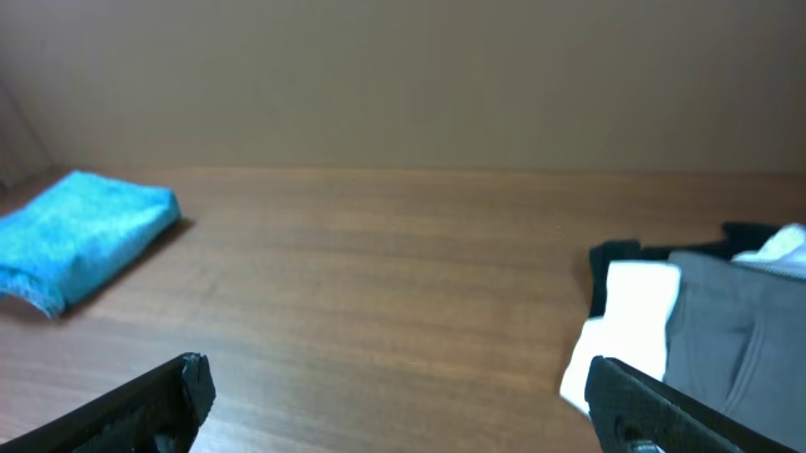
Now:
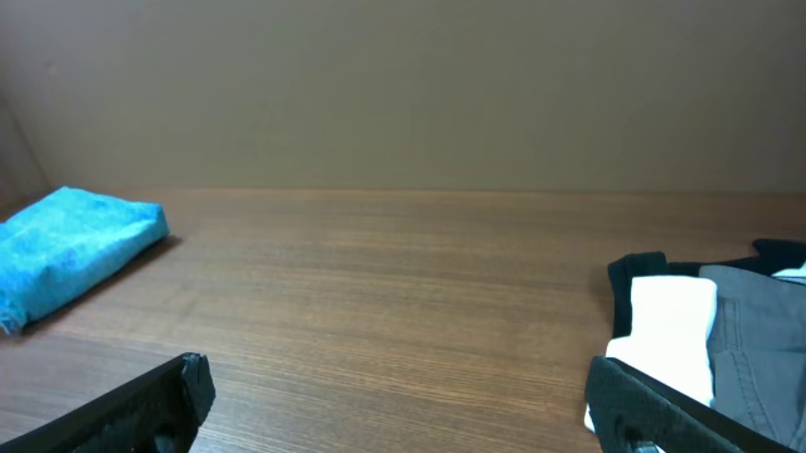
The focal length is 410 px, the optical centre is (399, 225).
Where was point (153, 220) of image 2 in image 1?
[165, 206]
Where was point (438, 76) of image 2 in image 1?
[435, 60]
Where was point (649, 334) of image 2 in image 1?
[620, 315]
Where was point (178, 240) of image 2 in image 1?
[191, 223]
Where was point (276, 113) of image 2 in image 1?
[276, 95]
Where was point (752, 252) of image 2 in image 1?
[720, 234]
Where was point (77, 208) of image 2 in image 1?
[92, 194]
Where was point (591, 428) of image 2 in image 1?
[565, 397]
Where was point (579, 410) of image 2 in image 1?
[556, 383]
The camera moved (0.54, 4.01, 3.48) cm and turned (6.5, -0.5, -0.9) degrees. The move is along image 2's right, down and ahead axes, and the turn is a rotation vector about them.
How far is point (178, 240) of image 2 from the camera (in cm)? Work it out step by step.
Same point in image 1: (191, 223)
Lens distortion: small
Corrected for the turn = (191, 223) rotated by (-6.5, 0.5, 0.9) degrees = (194, 266)
Shift in y = 266 − 240 = 26 px
Pixels from centre = 266 − 225 = 41 px
Depth = (focal length × move down − pixels from centre × move ahead) ÷ shift = (410 × 4.01 − 41 × 3.48) ÷ 26 = (1644.1 − 142.68) ÷ 26 = 1501.42 ÷ 26 = 57.7 cm
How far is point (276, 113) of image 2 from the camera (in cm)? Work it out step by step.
Same point in image 1: (276, 95)
Lens distortion: small
Corrected for the turn = (276, 95) rotated by (-6.5, 0.5, 0.9) degrees = (285, 143)
Shift in y = 143 − 113 = 30 px
Pixels from centre = 143 − 225 = -82 px
Depth = (focal length × move down − pixels from centre × move ahead) ÷ shift = (410 × 4.01 − (-82) × 3.48) ÷ 30 = (1644.1 − (-285.36)) ÷ 30 = 1929.46 ÷ 30 = 64.3 cm
